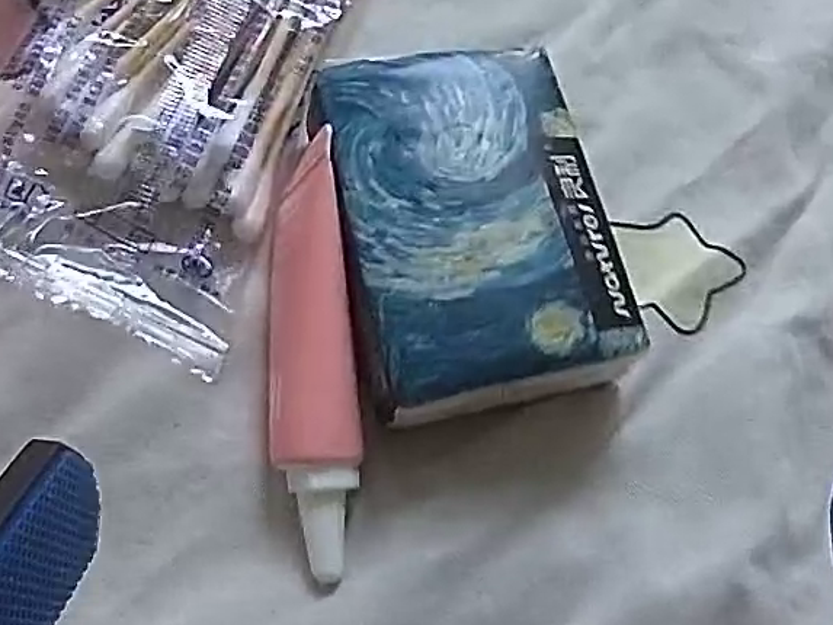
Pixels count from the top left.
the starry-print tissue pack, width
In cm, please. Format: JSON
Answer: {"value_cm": 4.4}
